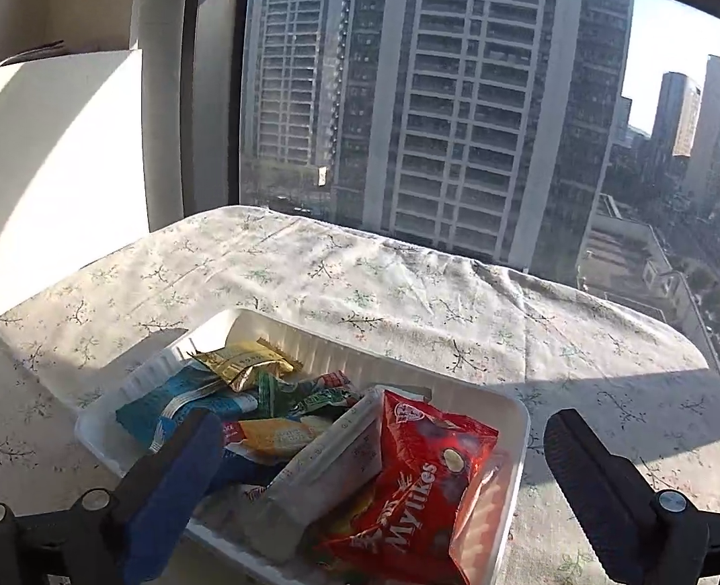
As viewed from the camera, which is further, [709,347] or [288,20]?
[288,20]

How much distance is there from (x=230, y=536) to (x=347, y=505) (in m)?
0.066

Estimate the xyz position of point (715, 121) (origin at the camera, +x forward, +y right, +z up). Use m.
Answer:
(0.364, 0.468, 0.232)

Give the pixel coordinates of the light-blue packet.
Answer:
(179, 404)

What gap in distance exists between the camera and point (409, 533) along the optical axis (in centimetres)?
16.9

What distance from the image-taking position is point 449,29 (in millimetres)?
486

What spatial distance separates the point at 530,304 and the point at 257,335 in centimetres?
32.1

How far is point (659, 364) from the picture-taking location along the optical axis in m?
0.381

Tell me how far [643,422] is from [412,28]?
1.867ft

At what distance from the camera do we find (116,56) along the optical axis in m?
0.493

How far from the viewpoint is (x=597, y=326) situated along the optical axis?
44.4 centimetres

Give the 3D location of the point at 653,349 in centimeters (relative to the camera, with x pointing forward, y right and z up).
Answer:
(40.7, 35.1, -6.9)

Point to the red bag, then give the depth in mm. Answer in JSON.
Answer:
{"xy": [429, 499], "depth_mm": 181}

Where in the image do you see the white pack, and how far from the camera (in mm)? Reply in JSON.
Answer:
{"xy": [327, 471], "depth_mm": 209}

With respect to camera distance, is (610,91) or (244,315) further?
(610,91)

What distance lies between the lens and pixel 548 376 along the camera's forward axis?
1.172 ft

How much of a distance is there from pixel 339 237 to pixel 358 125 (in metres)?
0.181

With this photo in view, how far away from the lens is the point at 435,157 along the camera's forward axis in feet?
1.893

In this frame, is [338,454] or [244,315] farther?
[244,315]

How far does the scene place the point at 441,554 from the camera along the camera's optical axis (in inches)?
6.49
